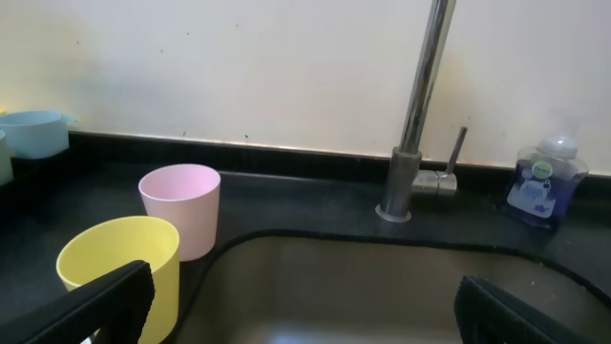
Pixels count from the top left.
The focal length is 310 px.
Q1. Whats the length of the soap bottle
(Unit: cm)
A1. About 12cm.

